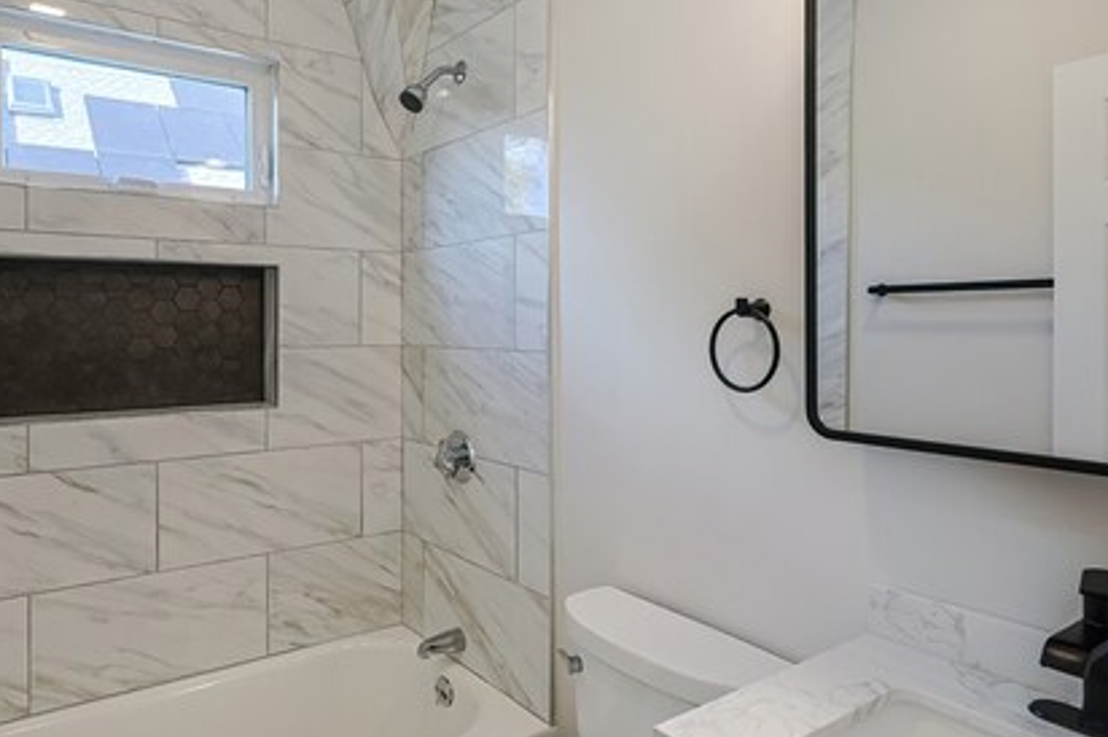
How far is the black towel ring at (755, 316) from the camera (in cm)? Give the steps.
Edges: (744, 296), (744, 394)
Actual size ≈ 18.0 cm
Apparent size = 394 - 296 = 98 px
Focal length ≈ 770 px
Distance from the camera = focal length · actual size / apparent size = 770 · 18.0 / 98 = 141.4 cm
